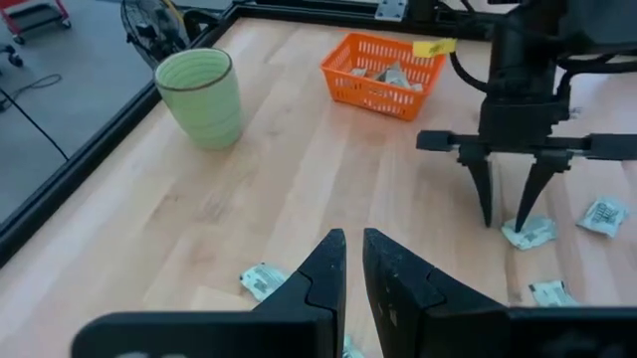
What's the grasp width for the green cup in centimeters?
7.8
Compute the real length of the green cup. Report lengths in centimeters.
11.9
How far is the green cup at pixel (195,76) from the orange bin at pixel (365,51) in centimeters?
25.9
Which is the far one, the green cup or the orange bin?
orange bin
